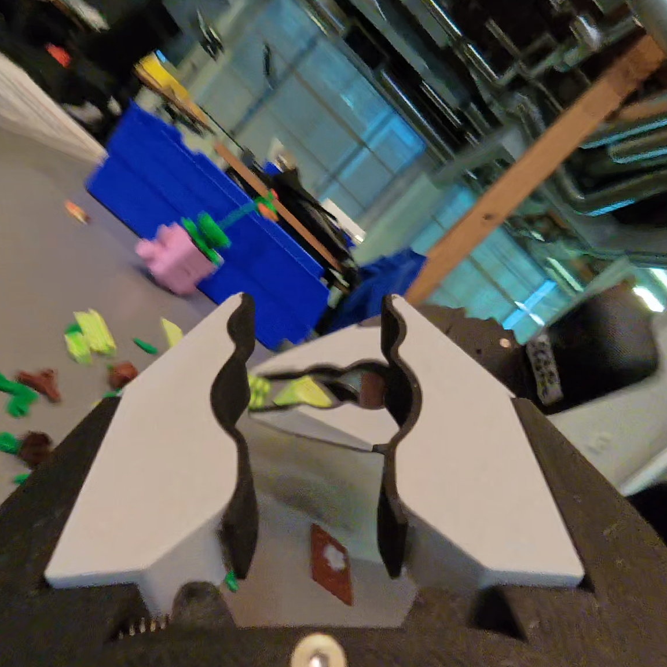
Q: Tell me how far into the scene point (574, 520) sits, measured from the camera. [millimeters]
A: Looks like 69 millimeters.
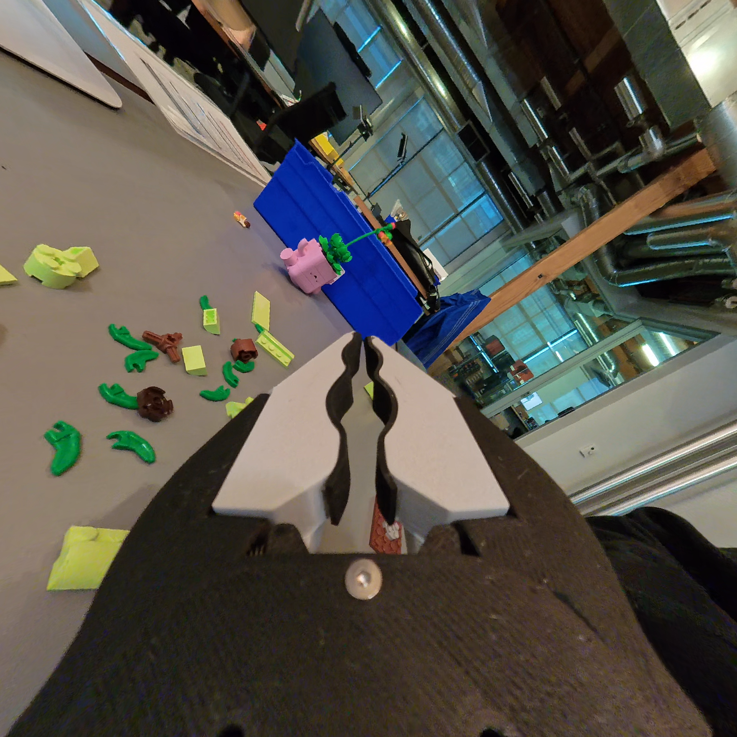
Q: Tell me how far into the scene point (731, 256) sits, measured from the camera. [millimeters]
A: Looks like 2090 millimeters.
